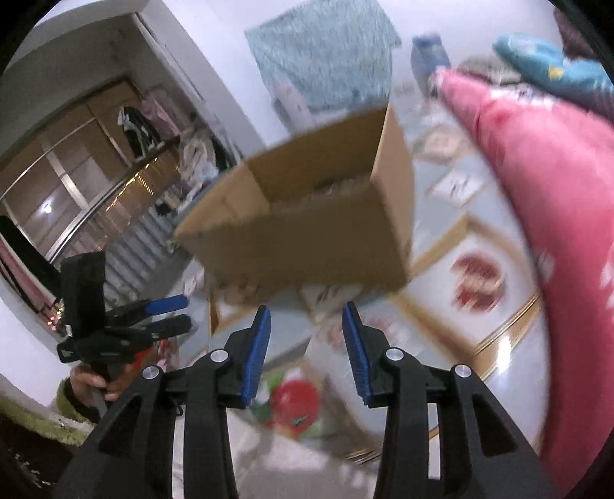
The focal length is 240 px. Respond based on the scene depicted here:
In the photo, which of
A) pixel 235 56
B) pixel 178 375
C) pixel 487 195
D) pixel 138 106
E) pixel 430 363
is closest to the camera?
pixel 178 375

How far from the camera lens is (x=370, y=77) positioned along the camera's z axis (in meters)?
1.610

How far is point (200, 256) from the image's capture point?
12.89 inches

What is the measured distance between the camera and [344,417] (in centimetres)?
14.6

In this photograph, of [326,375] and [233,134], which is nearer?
[326,375]

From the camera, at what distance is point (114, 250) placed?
1.942 m

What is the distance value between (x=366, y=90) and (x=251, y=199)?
1.979 meters

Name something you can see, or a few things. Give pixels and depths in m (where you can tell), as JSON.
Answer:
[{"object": "pink quilt", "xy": [556, 192]}, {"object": "open-topped cardboard box", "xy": [307, 246], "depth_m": 0.216}]

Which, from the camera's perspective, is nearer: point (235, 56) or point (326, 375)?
point (326, 375)

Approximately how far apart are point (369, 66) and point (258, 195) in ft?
6.441

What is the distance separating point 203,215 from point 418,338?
33.8cm

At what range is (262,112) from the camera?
1.850m

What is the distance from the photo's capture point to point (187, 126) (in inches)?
81.09

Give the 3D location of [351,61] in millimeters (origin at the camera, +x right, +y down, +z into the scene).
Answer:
(411, -1684, 1541)

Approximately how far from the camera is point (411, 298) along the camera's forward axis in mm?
189

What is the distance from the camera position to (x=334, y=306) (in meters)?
0.229

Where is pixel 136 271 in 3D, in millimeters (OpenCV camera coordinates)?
(-1853, 191, 2135)
